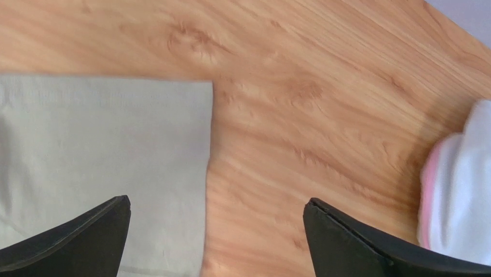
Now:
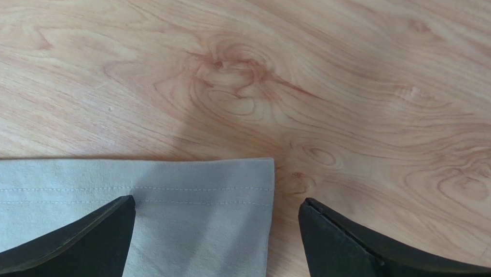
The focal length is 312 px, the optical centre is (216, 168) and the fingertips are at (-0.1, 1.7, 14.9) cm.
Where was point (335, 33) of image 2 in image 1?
[239, 21]
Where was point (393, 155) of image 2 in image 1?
[269, 85]
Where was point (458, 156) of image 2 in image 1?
[298, 87]
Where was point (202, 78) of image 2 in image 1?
[175, 37]
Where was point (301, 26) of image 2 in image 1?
[224, 17]
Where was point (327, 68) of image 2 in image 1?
[237, 39]
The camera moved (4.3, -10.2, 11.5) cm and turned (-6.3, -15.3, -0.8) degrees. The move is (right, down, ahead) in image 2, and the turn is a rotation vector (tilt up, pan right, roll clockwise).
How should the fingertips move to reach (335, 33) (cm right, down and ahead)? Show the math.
Match in image 1: (239, 21)
Lens distortion: small
With the camera's turn undone = (239, 21) rotated by (6.3, 15.3, 0.8) degrees = (334, -33)
Parallax in y = -33 - 33 = -66 px
Pixels from centre = -33 - 168 = -201 px
Depth = (focal length * move down - pixels from centre * move ahead) / parallax = (312 * (-10.2) - (-201) * 11.5) / (-66) = (-3182.4 - (-2311.5)) / (-66) = -870.9 / (-66) = 13.2 cm
Right of the camera = (x - centre x) * depth / focal length = (335 - 216) * 13.2 / 312 = 5.0 cm
Down from the camera = (y - centre y) * depth / focal length = (33 - 168) * 13.2 / 312 = -5.7 cm
Offset = (right, down, depth) - fingertips = (5.0, -5.7, 13.2) - (-0.1, 1.7, 14.9) = (5.1, -7.4, -1.7) cm
Would closing now pinch that exact spot? no
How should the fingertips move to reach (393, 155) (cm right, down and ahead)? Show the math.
Match in image 1: (269, 85)
Lens distortion: small
With the camera's turn undone = (269, 85) rotated by (6.3, 15.3, 0.8) degrees = (367, 39)
Parallax in y = 39 - 155 = -116 px
Pixels from centre = 39 - 168 = -129 px
Depth = (focal length * move down - pixels from centre * move ahead) / parallax = (312 * (-10.2) - (-129) * 11.5) / (-116) = (-3182.4 - (-1483.5)) / (-116) = -1698.9 / (-116) = 14.6 cm
Right of the camera = (x - centre x) * depth / focal length = (393 - 216) * 14.6 / 312 = 8.3 cm
Down from the camera = (y - centre y) * depth / focal length = (155 - 168) * 14.6 / 312 = -0.6 cm
Offset = (right, down, depth) - fingertips = (8.3, -0.6, 14.6) - (-0.1, 1.7, 14.9) = (8.4, -2.3, -0.3) cm
Would closing now pinch that exact spot? no
